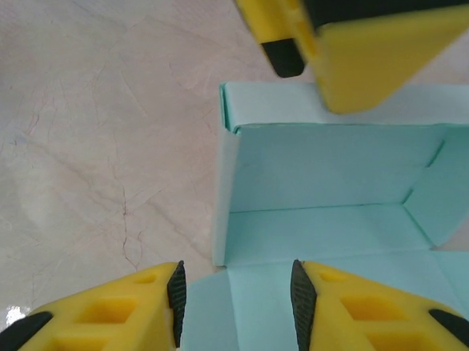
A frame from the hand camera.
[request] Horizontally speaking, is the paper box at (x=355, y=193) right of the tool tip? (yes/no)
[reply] yes
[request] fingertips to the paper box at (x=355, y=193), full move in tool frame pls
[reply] right by 85 mm / down by 47 mm / forward by 123 mm
